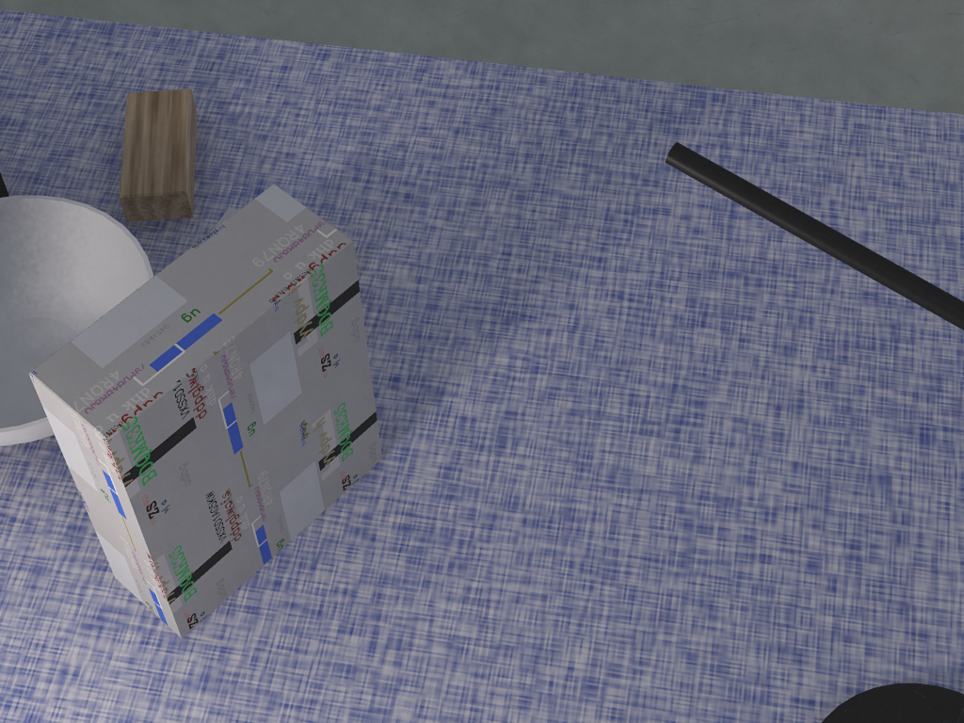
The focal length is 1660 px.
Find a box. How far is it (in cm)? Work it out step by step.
Position in the image: (218, 407)
Edges: (90, 517), (362, 307)
Span in the image = √((362 − 90)² + (517 − 307)²) = 344 px
Physical span ≈ 19.0 cm
Depth = focal length × physical span / span in the image = 1660 × 19.0 / 344 = 91.7 cm
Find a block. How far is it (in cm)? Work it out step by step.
Position in the image: (158, 155)
Edges: (123, 153), (195, 156)
Span in the image = √((195 − 123)² + (156 − 153)²) = 72 px
Physical span ≈ 5.0 cm
Depth = focal length × physical span / span in the image = 1660 × 5.0 / 72 = 115.3 cm
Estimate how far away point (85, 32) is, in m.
1.262
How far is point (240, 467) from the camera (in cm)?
90.2
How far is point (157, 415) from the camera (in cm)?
81.2
